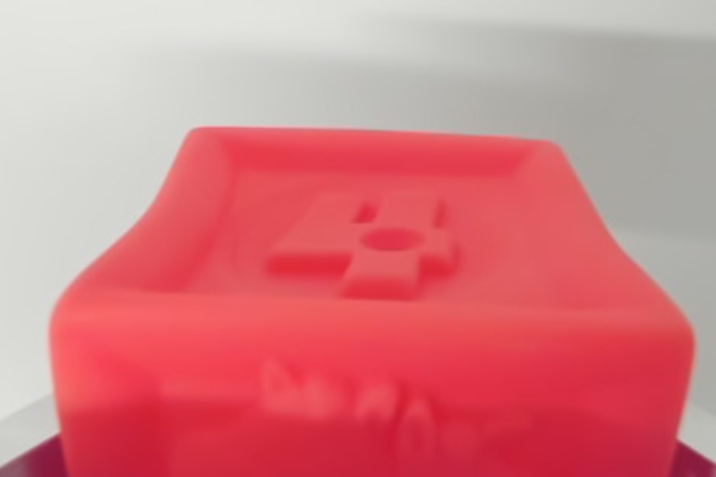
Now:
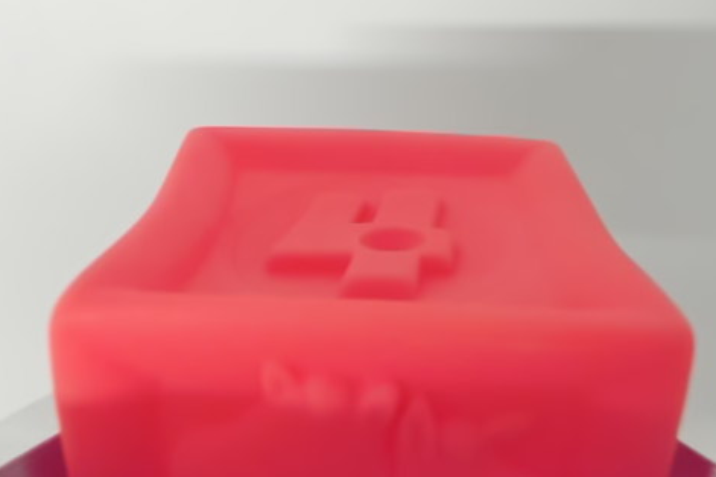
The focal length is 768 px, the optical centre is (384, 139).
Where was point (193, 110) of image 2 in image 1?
hidden
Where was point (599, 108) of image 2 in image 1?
[658, 219]
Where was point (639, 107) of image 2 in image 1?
[692, 222]
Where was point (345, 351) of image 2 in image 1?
moved
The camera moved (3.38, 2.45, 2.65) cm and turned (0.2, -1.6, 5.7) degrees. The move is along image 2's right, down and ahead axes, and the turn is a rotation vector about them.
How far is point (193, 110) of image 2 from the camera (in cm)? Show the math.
In image 1: hidden, so can't triangulate
Depth ≈ 20.3 cm
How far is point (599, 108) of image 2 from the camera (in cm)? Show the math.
In image 1: (658, 219)
Lens distortion: small
Corrected for the turn = (658, 219) rotated by (-0.2, 1.6, -5.7) degrees = (689, 194)
Shift in x = 689 - 599 = 90 px
Pixels from centre = 689 - 384 = 305 px
Depth = (focal length × move right - pixels from centre × move ahead) / shift = (768 × 3.38 - 305 × 2.65) / 90 = (2595.84 - 808.25) / 90 = 1787.59 / 90 = 19.9 cm
